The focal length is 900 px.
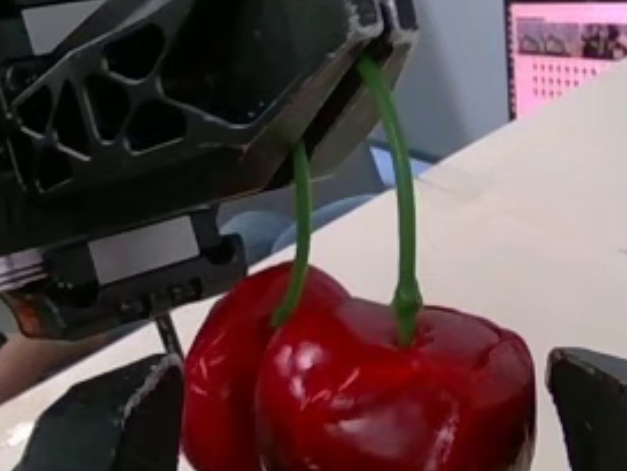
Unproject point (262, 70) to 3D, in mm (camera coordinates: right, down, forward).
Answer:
(-5, -17, 93)

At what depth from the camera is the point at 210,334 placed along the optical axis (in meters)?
0.104

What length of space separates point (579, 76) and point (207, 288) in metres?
0.929

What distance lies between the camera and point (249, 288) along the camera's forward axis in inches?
3.99

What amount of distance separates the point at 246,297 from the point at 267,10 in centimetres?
3.2

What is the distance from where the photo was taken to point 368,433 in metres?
0.083

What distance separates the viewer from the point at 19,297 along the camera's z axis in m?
0.136

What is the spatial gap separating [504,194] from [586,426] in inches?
21.99

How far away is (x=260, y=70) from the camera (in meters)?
0.093

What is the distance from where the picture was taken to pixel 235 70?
9.8 centimetres

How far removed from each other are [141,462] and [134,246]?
64 millimetres

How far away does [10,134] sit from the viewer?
13.0 centimetres

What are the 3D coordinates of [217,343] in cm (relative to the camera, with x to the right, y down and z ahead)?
(-1.1, 1.3, 10.3)

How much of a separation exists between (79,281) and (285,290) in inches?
1.78

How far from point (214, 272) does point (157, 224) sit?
0.014 metres

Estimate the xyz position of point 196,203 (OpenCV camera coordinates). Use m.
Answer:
(-0.017, -0.004, 0.130)

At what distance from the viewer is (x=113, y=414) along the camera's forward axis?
7.5 cm

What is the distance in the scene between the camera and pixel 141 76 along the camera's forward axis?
0.358ft
